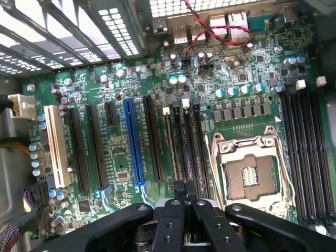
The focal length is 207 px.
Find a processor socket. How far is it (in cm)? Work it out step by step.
Position in the image: (249, 176)
Opposite edges: (218, 179), (286, 170)
Size in the image = sqrt((286 - 218)**2 + (179 - 170)**2) = 69 px
Actual size ~ 7.3 cm
Distance = focal length * actual size / size in the image = 207 * 7.3 / 69 = 21.9 cm
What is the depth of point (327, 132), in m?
0.216
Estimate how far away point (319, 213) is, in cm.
21.4
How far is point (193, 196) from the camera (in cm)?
13.0
